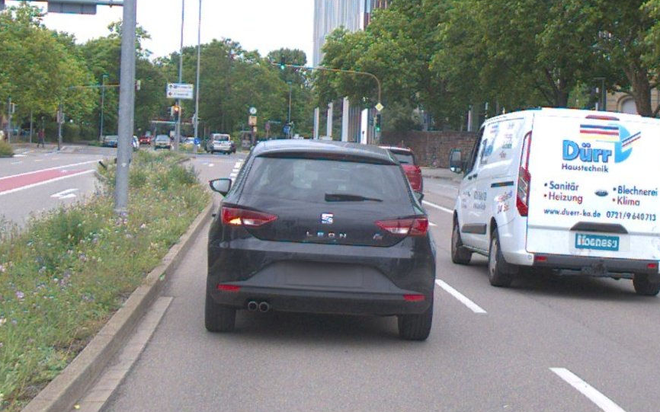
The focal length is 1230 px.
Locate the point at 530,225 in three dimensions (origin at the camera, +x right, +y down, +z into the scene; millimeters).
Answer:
(2107, 202, 12911)

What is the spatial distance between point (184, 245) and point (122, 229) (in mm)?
1098

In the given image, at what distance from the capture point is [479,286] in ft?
44.8

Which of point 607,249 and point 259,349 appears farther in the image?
point 607,249

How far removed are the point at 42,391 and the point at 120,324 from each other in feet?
6.28

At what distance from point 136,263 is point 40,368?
17.5 ft

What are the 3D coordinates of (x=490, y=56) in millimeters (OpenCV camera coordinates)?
(7379, -6537, 56182)

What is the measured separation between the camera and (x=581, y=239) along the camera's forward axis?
12.8 m

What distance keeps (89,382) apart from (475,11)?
145 feet

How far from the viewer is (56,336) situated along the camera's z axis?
8170 mm

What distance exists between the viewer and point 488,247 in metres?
14.9

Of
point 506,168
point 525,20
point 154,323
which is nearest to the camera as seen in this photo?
point 154,323

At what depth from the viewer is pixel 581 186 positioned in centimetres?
1278

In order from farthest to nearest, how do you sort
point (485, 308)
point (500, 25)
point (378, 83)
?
point (378, 83), point (500, 25), point (485, 308)

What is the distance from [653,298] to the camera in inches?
536

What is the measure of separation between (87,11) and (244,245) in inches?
1524

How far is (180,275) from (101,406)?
6.13 m

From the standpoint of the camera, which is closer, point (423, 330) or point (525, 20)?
point (423, 330)

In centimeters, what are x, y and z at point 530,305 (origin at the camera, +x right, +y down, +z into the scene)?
(200, 95, 1224)

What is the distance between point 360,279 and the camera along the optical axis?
847 cm

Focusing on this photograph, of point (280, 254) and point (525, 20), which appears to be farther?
point (525, 20)

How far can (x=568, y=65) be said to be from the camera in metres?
59.6

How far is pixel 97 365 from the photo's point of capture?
7536 millimetres
